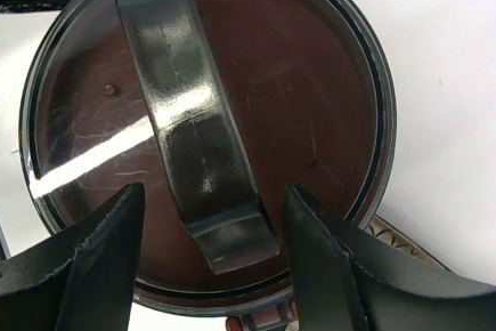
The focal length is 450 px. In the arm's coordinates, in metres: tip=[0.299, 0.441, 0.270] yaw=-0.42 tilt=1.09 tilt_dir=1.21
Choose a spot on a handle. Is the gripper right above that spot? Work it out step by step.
Handle: at (220, 209)
Where the gripper would land: (211, 192)
Offset right in the picture ≈ 0.006 m
Offset up in the picture ≈ -0.007 m
Picture right, in the arm's axes = (cos(yaw), sin(yaw)) = (cos(-0.42), sin(-0.42)) = (0.913, -0.408)
Picture up, in the arm's axes = (-sin(yaw), cos(yaw)) = (0.408, 0.913)
Move = offset right · picture right + offset up · picture up = 0.006 · (0.913, -0.408) + (-0.007) · (0.408, 0.913) = (0.003, -0.009) m
Goal = tip + move = (0.299, 0.441) + (0.003, -0.009) = (0.302, 0.432) m
Length of the move = √(0.003² + (-0.009)²) = 0.009 m
Lined up (within 0.02 m)? 0.009 < 0.02, so yes
